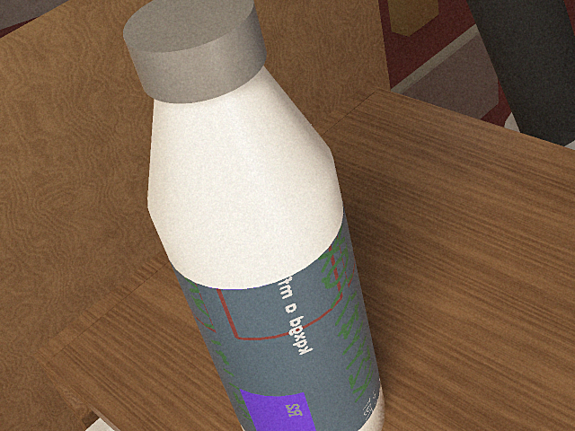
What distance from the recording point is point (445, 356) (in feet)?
0.927

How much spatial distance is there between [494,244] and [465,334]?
0.047m

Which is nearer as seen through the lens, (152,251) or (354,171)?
(354,171)

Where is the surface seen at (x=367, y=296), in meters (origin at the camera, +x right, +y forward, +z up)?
(0.031, 0.311, -0.032)

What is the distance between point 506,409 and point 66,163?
1.777 ft

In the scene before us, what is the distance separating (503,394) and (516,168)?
11.9 centimetres

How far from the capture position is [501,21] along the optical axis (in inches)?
20.90

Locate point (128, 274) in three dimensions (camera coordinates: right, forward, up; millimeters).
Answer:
(-165, 819, -61)

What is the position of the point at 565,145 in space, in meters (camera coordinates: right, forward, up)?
(0.214, 0.607, 0.054)

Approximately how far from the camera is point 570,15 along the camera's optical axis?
2.225 m

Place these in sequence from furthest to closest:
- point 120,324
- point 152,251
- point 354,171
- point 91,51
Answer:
point 152,251 > point 91,51 > point 354,171 > point 120,324

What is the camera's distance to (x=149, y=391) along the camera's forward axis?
0.977ft

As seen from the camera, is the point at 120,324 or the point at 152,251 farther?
the point at 152,251

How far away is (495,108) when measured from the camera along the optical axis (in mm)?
1980

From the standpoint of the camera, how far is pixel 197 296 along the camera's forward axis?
0.681ft

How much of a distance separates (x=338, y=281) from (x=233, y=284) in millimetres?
31

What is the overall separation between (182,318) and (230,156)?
6.16 inches

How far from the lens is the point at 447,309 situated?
0.298 m

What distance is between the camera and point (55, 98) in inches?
26.89

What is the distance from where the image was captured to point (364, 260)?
1.069ft

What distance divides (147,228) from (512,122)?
377 millimetres

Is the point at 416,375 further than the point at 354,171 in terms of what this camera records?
No

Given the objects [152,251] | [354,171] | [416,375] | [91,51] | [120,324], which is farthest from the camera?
[152,251]
